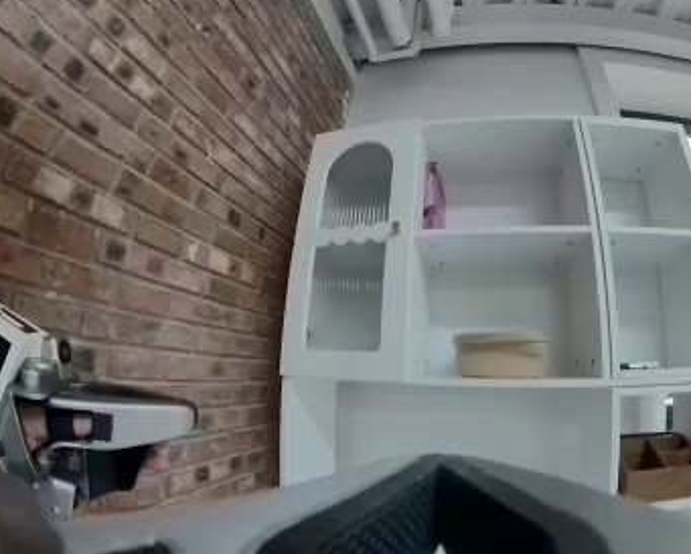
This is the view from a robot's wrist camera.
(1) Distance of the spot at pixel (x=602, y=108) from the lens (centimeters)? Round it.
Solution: It's about 84 cm away.
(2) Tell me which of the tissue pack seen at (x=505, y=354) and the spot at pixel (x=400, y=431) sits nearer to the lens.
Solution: The tissue pack seen at (x=505, y=354), I think.
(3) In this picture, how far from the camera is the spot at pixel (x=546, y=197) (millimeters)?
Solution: Estimated at 777 mm.
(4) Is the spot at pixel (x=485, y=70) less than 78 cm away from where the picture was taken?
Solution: no
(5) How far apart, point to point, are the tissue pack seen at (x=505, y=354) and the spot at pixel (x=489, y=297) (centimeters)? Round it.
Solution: I get 27 cm.
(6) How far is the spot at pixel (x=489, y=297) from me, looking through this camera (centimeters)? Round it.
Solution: Estimated at 77 cm.
